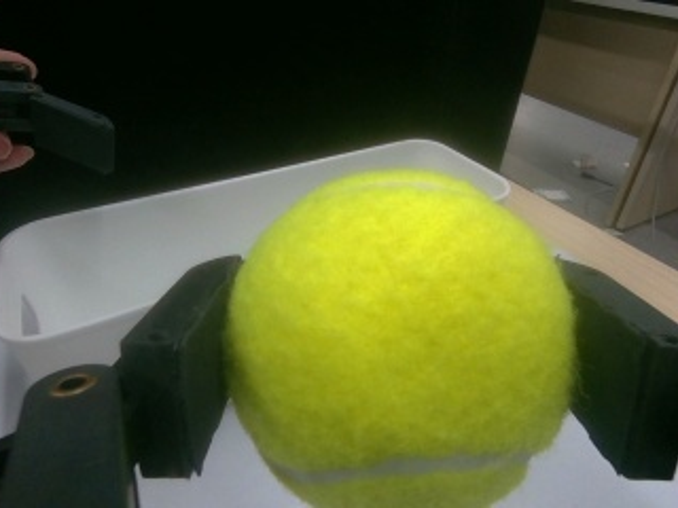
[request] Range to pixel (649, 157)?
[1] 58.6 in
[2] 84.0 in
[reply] 1
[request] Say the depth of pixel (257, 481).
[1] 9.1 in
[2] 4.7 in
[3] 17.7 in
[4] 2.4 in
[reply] 1
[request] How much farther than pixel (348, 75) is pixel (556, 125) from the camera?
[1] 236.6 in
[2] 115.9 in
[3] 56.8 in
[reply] 3
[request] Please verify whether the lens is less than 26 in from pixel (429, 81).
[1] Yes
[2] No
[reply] 2
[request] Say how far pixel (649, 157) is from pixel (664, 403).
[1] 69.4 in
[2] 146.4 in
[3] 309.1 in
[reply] 1
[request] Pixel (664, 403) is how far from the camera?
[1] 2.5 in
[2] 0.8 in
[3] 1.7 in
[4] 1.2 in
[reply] 1
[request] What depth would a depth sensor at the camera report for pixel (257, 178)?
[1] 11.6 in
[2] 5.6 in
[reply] 1
